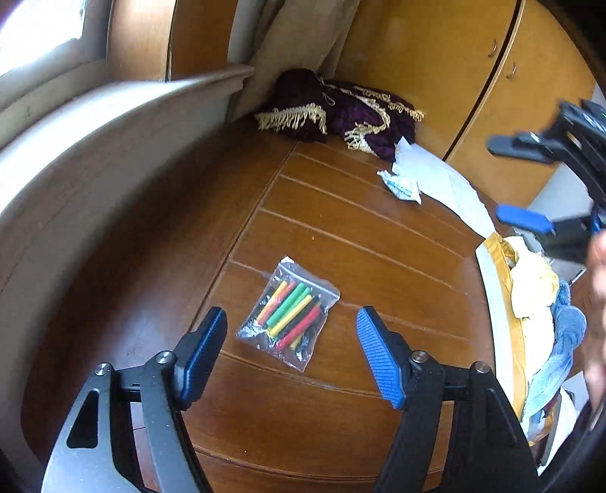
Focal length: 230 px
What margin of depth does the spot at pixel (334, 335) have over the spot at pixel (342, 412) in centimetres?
About 3.3cm.
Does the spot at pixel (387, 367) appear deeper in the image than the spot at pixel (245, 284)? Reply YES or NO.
NO.
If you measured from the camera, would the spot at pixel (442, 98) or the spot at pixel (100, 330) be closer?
The spot at pixel (100, 330).
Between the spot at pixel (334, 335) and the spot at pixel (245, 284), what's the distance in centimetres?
About 7.2cm.
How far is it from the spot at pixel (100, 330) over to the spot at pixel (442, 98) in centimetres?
About 76.9cm.
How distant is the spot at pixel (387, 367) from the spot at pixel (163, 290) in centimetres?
About 14.0cm.
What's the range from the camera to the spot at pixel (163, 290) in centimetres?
About 14.0cm.
